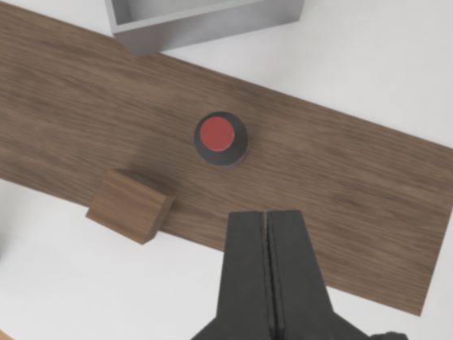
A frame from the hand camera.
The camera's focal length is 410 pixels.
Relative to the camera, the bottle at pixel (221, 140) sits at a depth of 367 mm.
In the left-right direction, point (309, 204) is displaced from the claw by 75 mm right.
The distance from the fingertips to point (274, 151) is 385 mm.
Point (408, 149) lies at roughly 510 mm from the camera.
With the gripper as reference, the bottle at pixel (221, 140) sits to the left.
